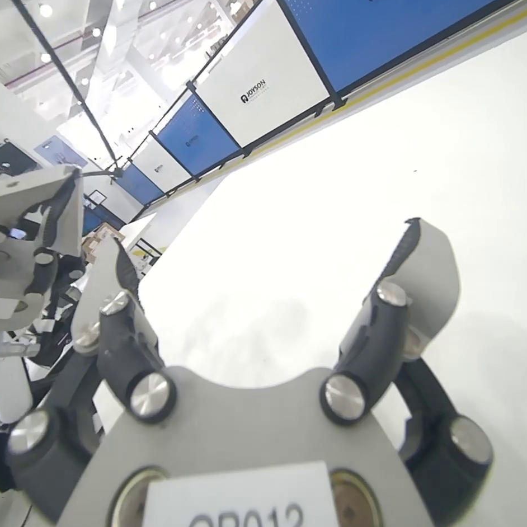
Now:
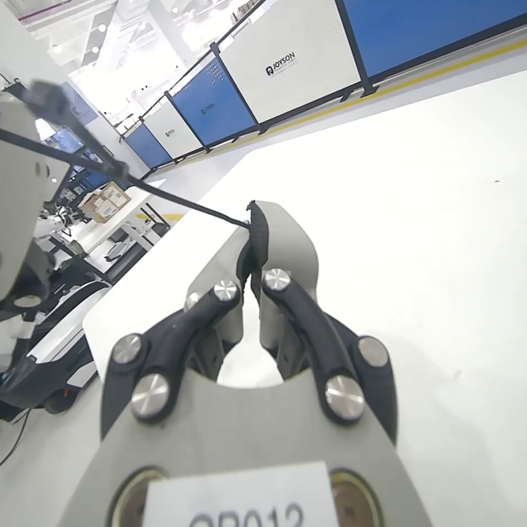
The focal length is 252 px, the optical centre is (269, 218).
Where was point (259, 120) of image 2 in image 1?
[241, 144]
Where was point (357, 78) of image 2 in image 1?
[326, 94]
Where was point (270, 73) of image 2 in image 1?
[245, 100]
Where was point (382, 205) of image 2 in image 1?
[327, 202]
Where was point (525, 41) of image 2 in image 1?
[471, 39]
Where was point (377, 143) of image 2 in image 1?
[326, 150]
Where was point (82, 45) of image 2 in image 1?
[67, 99]
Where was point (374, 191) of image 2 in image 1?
[322, 192]
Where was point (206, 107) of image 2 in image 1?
[190, 140]
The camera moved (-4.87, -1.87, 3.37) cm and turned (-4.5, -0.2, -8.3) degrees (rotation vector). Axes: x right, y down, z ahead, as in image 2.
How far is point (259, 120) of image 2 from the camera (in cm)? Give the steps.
Match in image 1: (241, 144)
Lens distortion: small
With the camera's turn undone = (241, 144) rotated by (4.5, 0.2, 8.3) degrees = (254, 119)
Disparity in x = 254 - 259 = -5 px, too small to triangulate
Depth ≈ 279.0 cm
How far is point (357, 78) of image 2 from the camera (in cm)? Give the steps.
Match in image 1: (326, 94)
Lens distortion: small
With the camera's turn undone = (326, 94) rotated by (4.5, 0.2, 8.3) degrees = (349, 79)
Disparity in x = 349 - 357 = -8 px, too small to triangulate
Depth ≈ 204.0 cm
